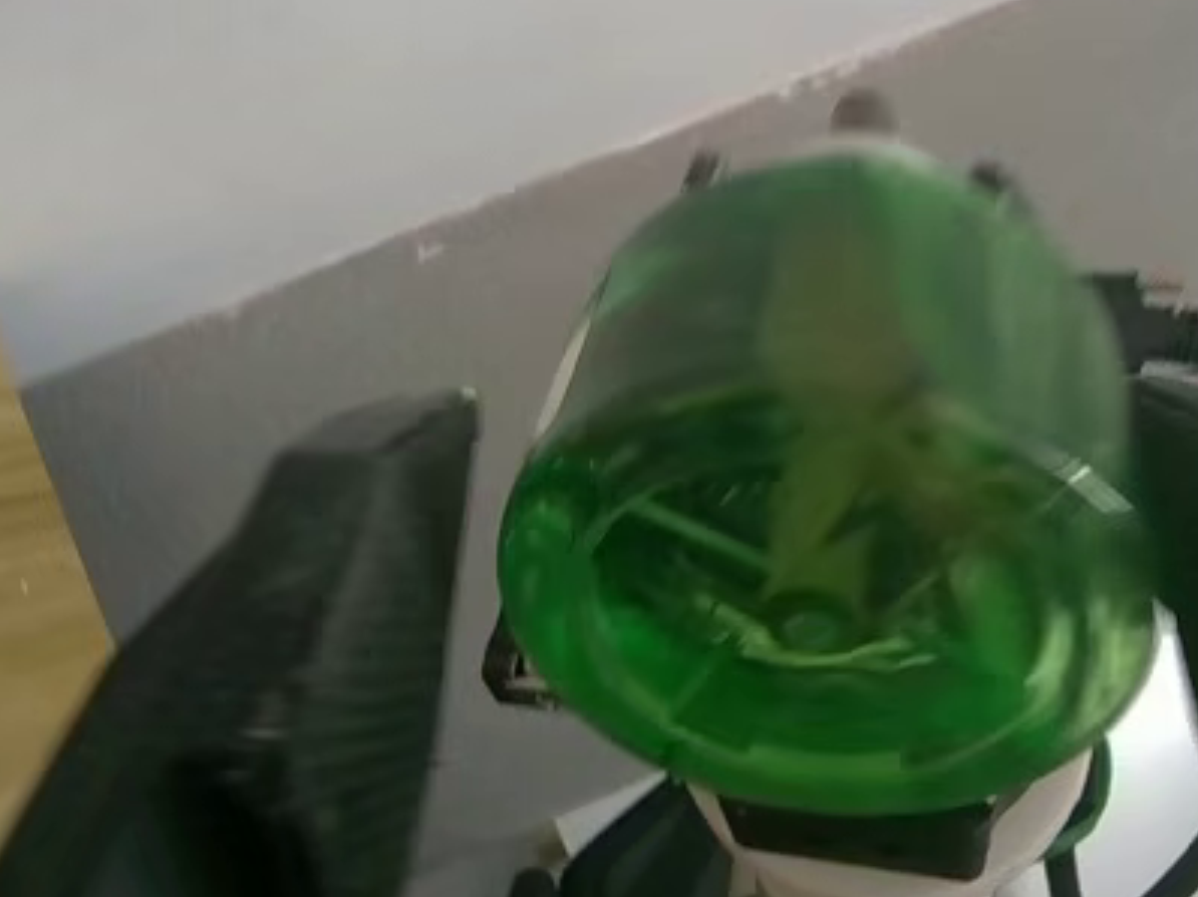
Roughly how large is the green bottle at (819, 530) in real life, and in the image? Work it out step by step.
Physical size ≈ 5.2 cm
Endpoints: (774, 167), (854, 812)
Size in the image = √((854 − 774)² + (812 − 167)²) = 650 px
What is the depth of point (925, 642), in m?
0.083
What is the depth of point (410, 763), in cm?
7.5
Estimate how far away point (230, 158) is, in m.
0.482
